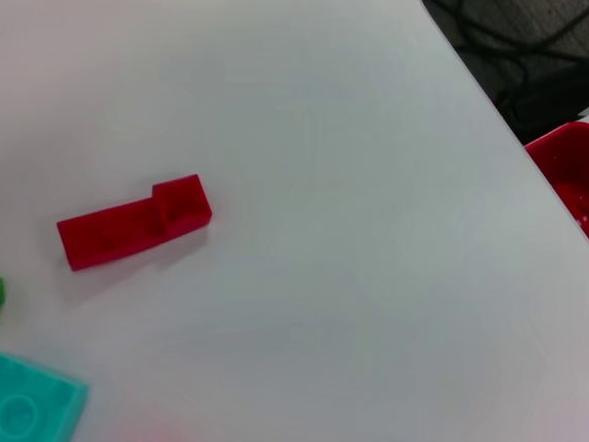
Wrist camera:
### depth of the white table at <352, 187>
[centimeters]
21.4

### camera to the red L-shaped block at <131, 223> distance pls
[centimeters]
20.8

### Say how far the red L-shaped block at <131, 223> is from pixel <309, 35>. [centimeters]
9.4

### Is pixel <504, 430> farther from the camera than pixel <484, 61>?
no

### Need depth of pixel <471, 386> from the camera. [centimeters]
19.5

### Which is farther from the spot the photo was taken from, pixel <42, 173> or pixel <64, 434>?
pixel <42, 173>

